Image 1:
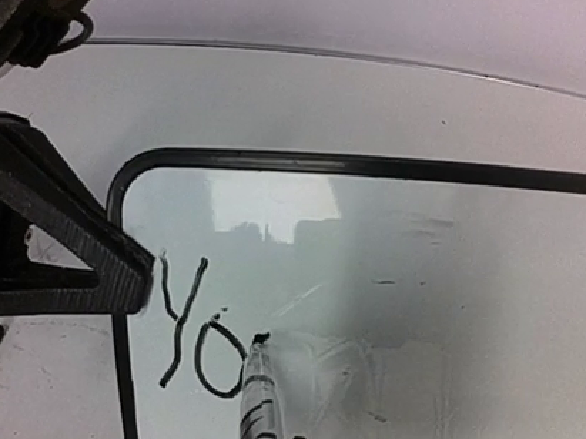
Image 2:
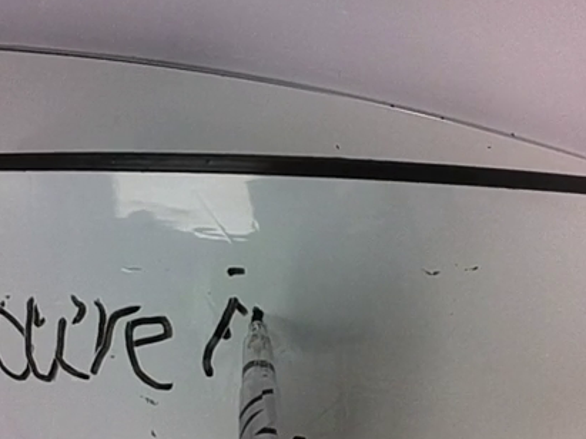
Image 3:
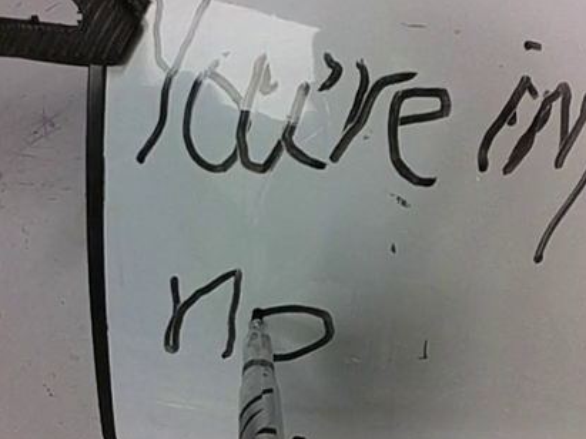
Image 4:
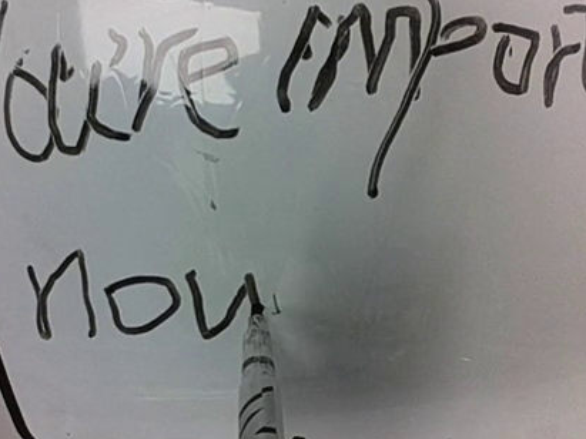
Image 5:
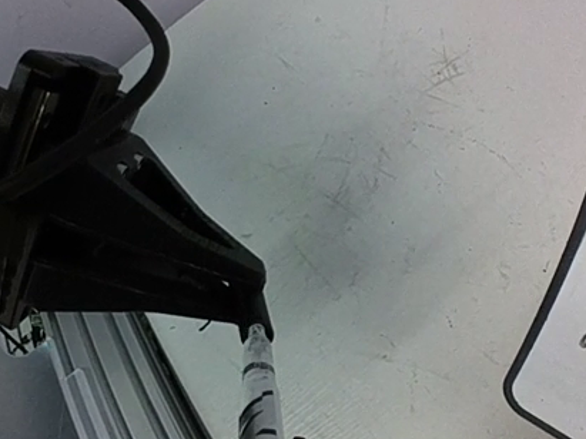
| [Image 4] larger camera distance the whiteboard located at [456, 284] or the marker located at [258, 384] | the whiteboard |
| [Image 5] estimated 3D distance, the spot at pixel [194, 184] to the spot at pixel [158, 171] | 10.5 inches |
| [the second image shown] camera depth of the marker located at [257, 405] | 4.3 inches |
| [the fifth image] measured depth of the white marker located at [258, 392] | 4.3 inches |
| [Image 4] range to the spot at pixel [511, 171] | 5.1 inches |
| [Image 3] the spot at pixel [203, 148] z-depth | 5.3 inches |
